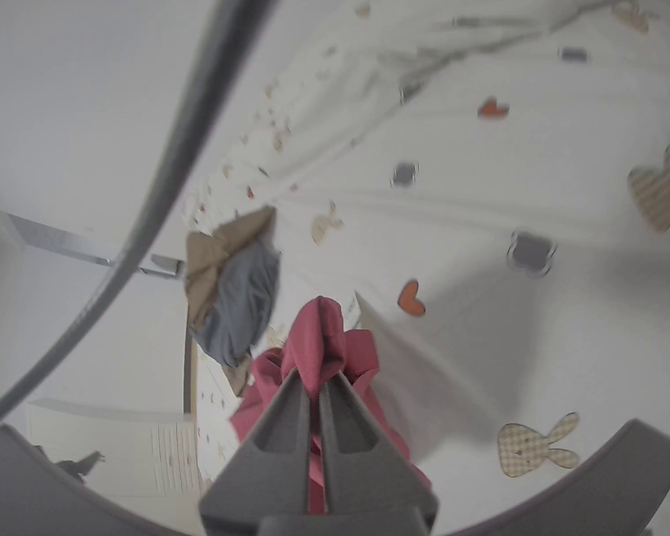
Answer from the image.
Between point [257, 245] and point [469, 404], which is nearer the lens? Answer: point [469, 404]
Depth to point [307, 167], please. (Unit: cm) Answer: 48.8
So how far is point [211, 280] from point [469, 404]? (Unit: cm) Answer: 54.0
Which object has the greater depth, point [404, 322] or point [211, 280]? Answer: point [211, 280]
What's the additional depth of point [156, 302] compared with point [389, 99]? (Unit: cm) Answer: 216.5
